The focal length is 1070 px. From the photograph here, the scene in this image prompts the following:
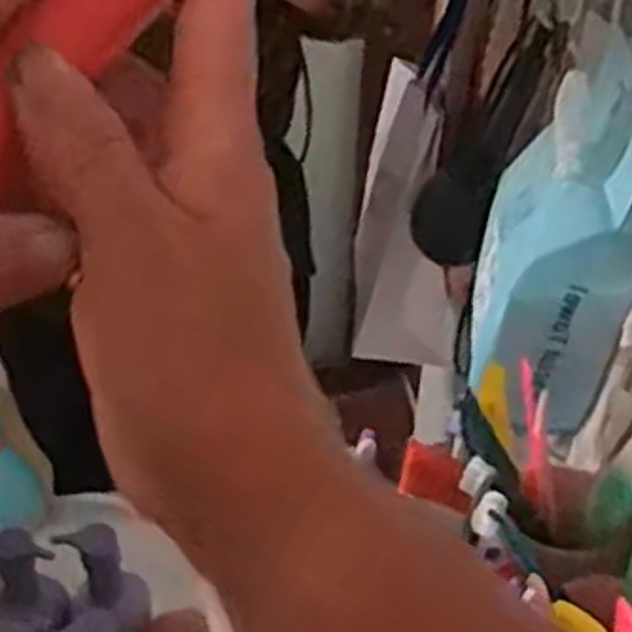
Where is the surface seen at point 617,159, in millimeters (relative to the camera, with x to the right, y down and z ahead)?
(226, -115, 823)

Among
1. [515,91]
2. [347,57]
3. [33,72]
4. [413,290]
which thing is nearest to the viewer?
[33,72]

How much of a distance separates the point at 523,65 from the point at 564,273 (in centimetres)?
27.0

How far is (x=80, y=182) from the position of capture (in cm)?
22.3

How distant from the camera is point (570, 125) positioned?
81.6 centimetres

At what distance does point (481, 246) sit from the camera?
97.4cm

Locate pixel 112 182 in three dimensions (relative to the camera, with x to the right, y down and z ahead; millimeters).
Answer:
(-42, -27, 222)

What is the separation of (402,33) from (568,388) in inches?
26.19

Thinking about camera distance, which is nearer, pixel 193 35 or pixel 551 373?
pixel 193 35

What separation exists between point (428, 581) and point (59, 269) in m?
0.110

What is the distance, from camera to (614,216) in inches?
30.54

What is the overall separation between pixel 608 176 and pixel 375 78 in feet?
2.099

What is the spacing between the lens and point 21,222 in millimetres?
225

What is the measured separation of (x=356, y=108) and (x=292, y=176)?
12.75 inches

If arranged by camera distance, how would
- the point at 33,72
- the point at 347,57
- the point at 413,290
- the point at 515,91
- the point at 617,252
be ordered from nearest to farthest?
the point at 33,72
the point at 617,252
the point at 515,91
the point at 413,290
the point at 347,57

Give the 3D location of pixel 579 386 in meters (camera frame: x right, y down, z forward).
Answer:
(0.215, 0.059, 0.878)

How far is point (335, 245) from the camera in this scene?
4.823ft

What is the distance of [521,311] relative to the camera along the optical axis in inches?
32.12

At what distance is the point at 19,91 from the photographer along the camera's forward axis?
0.231 meters

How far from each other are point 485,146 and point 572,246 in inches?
9.28

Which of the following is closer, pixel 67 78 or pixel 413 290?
pixel 67 78

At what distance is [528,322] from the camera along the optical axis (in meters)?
0.821
